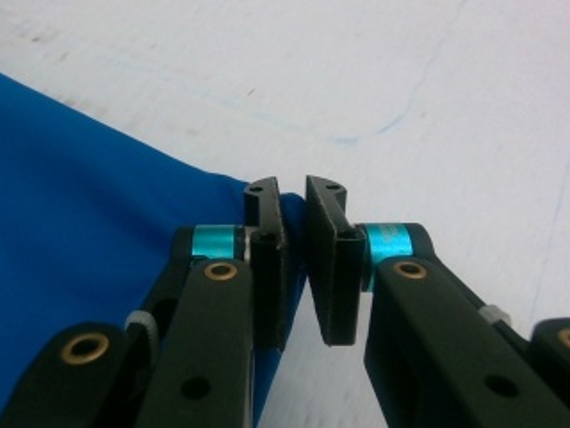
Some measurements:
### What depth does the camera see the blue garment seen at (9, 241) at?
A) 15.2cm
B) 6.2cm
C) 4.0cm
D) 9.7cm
A

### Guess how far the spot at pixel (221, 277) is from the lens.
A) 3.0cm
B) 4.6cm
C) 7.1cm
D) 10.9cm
C

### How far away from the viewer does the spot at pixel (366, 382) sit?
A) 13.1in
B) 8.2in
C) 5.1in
C

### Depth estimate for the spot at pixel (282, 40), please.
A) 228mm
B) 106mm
A

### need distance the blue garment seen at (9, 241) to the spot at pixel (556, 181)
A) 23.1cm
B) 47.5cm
A

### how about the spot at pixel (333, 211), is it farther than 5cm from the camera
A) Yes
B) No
A

